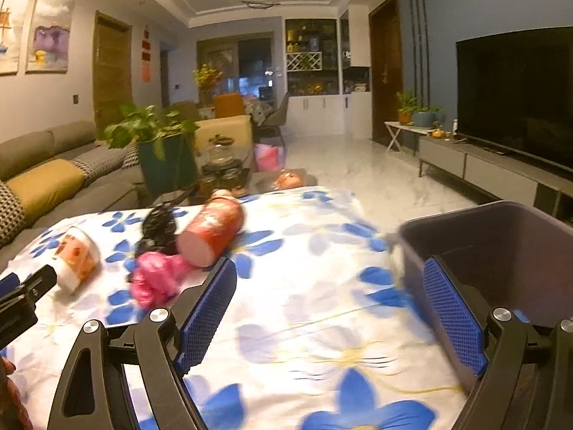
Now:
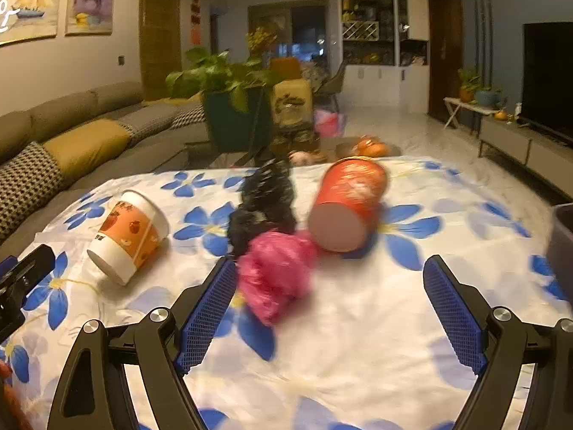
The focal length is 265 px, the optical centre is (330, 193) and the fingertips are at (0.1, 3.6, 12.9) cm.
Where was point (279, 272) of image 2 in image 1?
[153, 278]
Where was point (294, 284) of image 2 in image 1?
[163, 287]
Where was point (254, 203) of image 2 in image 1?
[148, 233]
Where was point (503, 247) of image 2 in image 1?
[334, 260]
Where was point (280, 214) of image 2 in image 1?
[165, 241]
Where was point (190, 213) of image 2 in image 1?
[119, 244]
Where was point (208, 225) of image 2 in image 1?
[130, 252]
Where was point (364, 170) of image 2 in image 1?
[220, 206]
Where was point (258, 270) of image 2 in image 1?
[141, 276]
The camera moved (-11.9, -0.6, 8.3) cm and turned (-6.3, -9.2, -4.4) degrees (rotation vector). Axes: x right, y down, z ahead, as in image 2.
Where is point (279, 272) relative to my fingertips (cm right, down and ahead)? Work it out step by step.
Match in image 1: (153, 278)
Lens distortion: too large to triangulate
Depth ≈ 17.3 cm
Right of the camera ≈ -3.5 cm
Down from the camera ≈ 5.4 cm
From the fingertips = (right, down, depth) - fingertips = (-3.5, 5.4, 17.3) - (0.1, 3.6, 12.9) = (-3.6, 1.8, 4.4) cm
If I closed now, would that point be between the fingertips? no
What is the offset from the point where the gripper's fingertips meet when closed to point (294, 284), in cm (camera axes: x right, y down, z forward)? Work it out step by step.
Match in image 1: (163, 287)
Lens distortion: too large to triangulate
Depth ≈ 17.6 cm
Right of the camera ≈ -2.5 cm
Down from the camera ≈ 6.3 cm
From the fingertips = (right, down, depth) - fingertips = (-2.5, 6.3, 17.6) - (0.1, 3.6, 12.9) = (-2.6, 2.7, 4.7) cm
If I closed now, would that point be between the fingertips? no
